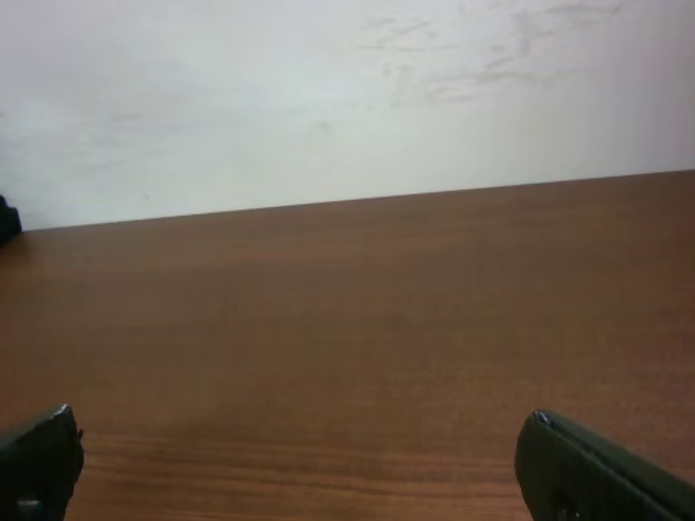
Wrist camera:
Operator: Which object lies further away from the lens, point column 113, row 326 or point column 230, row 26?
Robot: point column 230, row 26
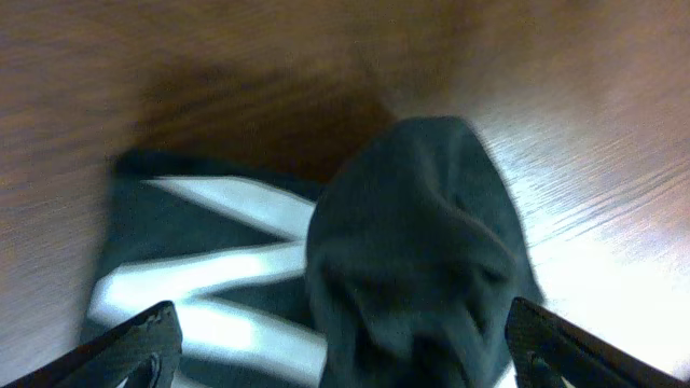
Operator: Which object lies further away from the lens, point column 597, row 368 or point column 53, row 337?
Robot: point column 53, row 337
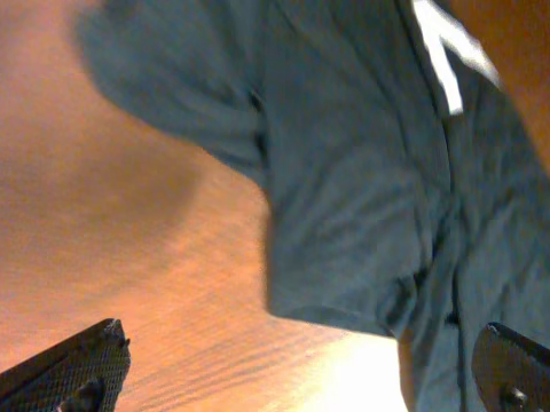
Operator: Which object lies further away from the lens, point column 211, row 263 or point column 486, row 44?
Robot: point column 486, row 44
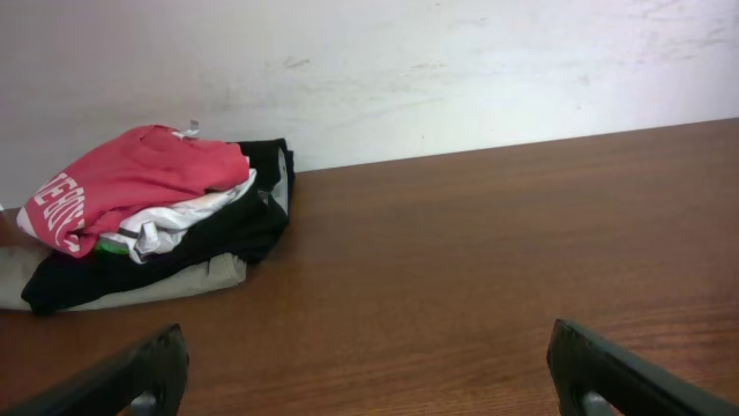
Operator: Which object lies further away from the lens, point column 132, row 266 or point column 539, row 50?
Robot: point column 539, row 50
